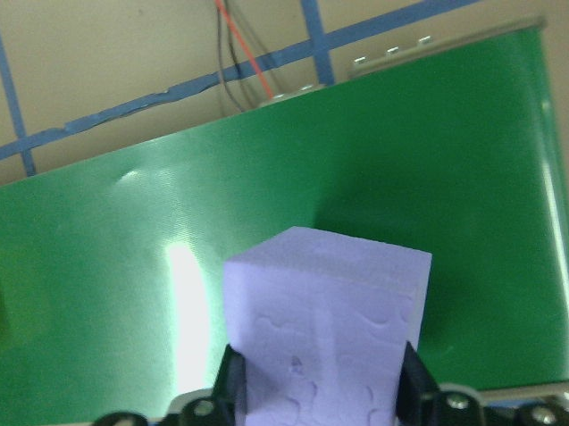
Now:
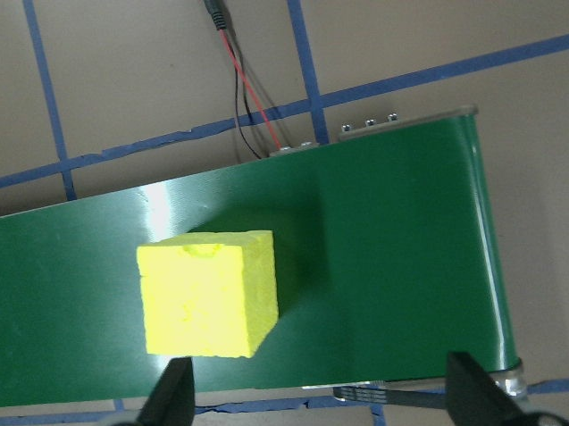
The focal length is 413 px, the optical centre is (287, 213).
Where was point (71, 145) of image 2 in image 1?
[30, 119]
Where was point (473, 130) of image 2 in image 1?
[538, 49]
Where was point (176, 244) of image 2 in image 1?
moved
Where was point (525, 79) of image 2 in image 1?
out of view
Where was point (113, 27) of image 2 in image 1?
out of view
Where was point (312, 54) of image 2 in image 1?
out of view
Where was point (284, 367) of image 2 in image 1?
hidden
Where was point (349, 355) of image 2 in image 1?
hidden
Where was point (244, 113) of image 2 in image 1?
[230, 65]
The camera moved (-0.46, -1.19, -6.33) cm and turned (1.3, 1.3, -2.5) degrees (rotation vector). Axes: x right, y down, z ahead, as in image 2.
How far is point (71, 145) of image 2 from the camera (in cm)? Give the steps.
Match in image 1: (30, 119)
Lens distortion: small
With the camera's turn undone = (30, 119) rotated by (-1.3, -1.3, 2.5) degrees = (22, 116)
Parallax in x = 22 − 71 = -49 px
Pixels from centre = 22 − 287 = -265 px
Depth = (focal length × move right − pixels from centre × move ahead) ÷ parallax = (413 × (-0.46) − (-265) × (-6.33)) ÷ (-49) = (-189.98 − 1677.45) ÷ (-49) = -1867.43 ÷ (-49) = 38.1 cm
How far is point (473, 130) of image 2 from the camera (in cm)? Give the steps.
Match in image 1: (538, 49)
Lens distortion: small
With the camera's turn undone = (538, 49) rotated by (-1.3, -1.3, 2.5) degrees = (530, 72)
Parallax in y = 72 − 130 = -58 px
Pixels from centre = 72 − 213 = -141 px
Depth = (focal length × move down − pixels from centre × move ahead) ÷ parallax = (413 × (-1.19) − (-141) × (-6.33)) ÷ (-58) = (-491.47 − 892.53) ÷ (-58) = -1384 ÷ (-58) = 23.9 cm
